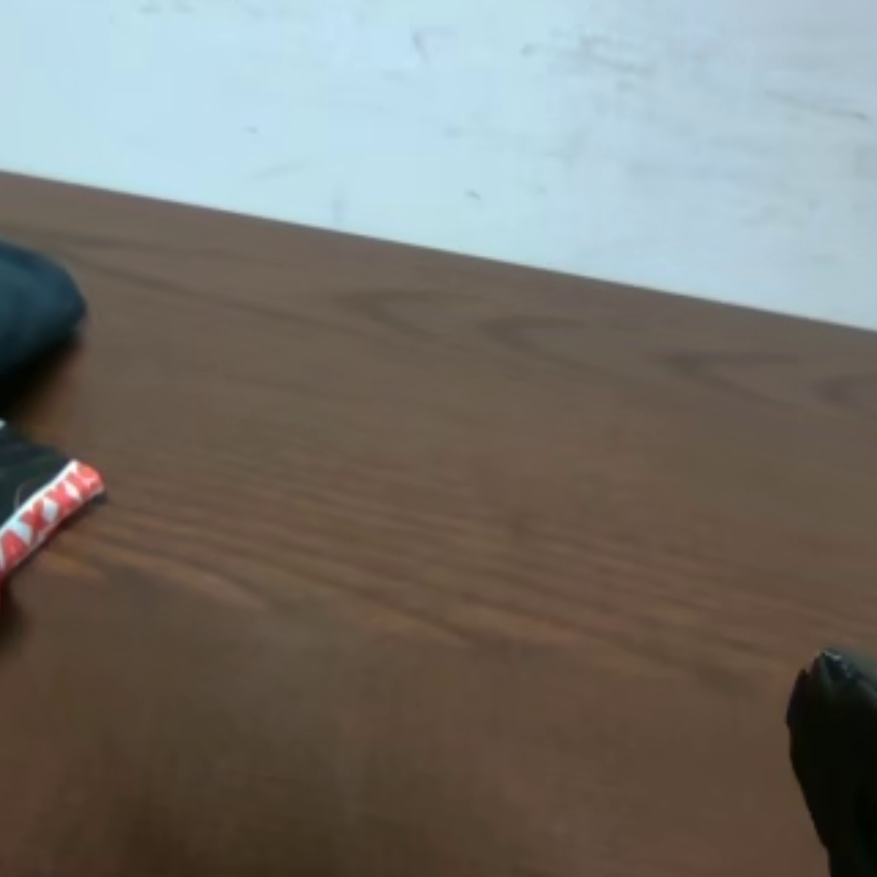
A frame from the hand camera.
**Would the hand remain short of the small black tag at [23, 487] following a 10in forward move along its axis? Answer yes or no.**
no

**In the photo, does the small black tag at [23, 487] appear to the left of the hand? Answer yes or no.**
yes

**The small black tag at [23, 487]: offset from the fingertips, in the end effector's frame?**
5.1in left; 4.0in down; 7.9in forward

